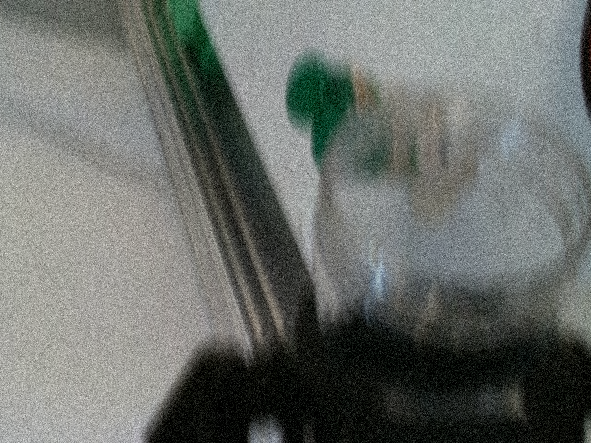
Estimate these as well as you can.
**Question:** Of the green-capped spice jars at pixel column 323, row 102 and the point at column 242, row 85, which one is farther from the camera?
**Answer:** The point at column 242, row 85

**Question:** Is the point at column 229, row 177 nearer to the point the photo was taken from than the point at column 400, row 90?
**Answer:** No

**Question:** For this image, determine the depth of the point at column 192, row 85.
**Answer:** 75.6 cm

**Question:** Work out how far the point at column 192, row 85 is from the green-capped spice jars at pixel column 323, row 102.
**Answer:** 49.7 cm

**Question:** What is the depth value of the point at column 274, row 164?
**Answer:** 50.2 cm

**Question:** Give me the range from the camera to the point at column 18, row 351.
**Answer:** 49.5 cm

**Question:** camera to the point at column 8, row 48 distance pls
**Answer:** 72.0 cm

